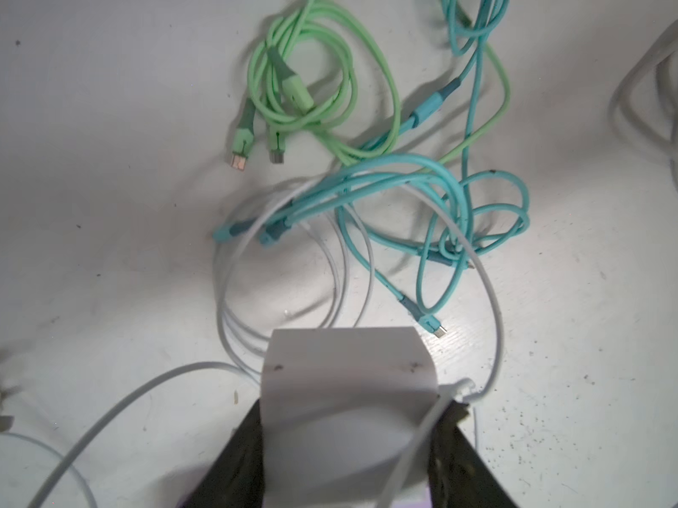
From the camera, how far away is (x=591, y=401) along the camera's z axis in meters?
0.24

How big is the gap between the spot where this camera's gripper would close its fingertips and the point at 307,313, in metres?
0.09

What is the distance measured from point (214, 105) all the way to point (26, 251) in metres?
0.12

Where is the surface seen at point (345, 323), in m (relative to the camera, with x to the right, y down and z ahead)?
(0.005, 0.043, 0.191)

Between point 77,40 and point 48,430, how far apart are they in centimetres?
19.7

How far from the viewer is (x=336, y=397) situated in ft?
0.26

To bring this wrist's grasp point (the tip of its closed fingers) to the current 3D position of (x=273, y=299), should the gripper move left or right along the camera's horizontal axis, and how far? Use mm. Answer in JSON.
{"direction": "left", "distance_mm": 43}

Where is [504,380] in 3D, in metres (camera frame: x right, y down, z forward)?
(0.128, 0.091, 0.219)

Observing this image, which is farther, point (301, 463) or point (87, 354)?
point (87, 354)

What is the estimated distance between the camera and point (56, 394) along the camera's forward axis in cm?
16.1

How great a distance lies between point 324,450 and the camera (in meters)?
0.08

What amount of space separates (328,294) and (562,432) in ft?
0.74

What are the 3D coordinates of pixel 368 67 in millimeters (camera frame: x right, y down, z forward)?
(20, -115, 185)

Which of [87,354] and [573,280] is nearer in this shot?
[87,354]

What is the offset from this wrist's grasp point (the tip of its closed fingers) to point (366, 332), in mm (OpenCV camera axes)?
(8, -24, 2)

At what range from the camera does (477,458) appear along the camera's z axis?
6.8 cm

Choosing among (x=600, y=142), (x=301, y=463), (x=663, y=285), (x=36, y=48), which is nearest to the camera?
(x=301, y=463)

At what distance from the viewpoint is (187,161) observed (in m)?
0.17

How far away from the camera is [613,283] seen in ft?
0.78

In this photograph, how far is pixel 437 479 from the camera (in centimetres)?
8.0

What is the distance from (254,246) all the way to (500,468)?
0.803 ft

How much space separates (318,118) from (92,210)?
0.13m

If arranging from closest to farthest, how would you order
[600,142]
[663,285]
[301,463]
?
[301,463] < [600,142] < [663,285]

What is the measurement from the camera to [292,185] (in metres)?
0.18

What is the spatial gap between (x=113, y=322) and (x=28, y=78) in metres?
0.13

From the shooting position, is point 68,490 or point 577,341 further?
point 577,341

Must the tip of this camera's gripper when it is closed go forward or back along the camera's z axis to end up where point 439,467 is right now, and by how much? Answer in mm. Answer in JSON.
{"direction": "back", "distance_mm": 17}
